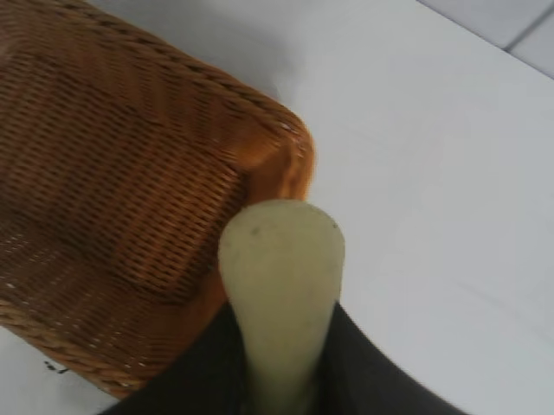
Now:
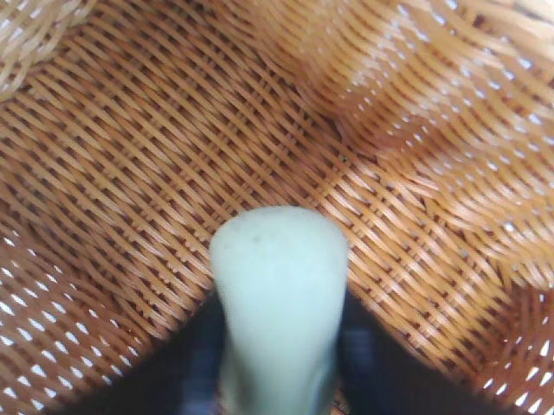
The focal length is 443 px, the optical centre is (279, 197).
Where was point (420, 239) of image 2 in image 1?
[191, 161]
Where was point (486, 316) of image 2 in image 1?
[232, 193]
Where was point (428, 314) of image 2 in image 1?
[201, 198]
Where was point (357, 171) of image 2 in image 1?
[154, 133]
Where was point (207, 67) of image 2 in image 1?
[69, 95]
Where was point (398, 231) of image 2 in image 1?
[179, 159]
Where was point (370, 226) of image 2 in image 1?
[164, 159]
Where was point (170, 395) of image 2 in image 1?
on the gripper
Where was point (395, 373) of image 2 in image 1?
on the gripper
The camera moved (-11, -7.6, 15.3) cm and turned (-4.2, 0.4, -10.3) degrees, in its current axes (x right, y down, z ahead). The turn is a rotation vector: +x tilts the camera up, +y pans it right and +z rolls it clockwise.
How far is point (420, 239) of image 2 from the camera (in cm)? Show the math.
In image 1: (191, 161)
Lens distortion: small
With the camera's turn undone = (191, 161) rotated by (4.2, -0.4, 10.3) degrees = (198, 112)
Disparity in x = 198 − 420 = -222 px
Pixels from centre = 198 − 279 = -81 px
Depth = (focal length × move right − pixels from centre × move ahead) / disparity = (443 × (-11) − (-81) × 15.3) / (-222) = (-4873 − (-1239.3)) / (-222) = -3633.7 / (-222) = 16.4 cm
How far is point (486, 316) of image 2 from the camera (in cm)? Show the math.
In image 1: (232, 193)
Lens distortion: small
With the camera's turn undone = (232, 193) rotated by (4.2, -0.4, 10.3) degrees = (233, 152)
Disparity in x = 233 − 486 = -253 px
Pixels from centre = 233 − 279 = -46 px
Depth = (focal length × move right − pixels from centre × move ahead) / disparity = (443 × (-11) − (-46) × 15.3) / (-253) = (-4873 − (-703.8)) / (-253) = -4169.2 / (-253) = 16.5 cm
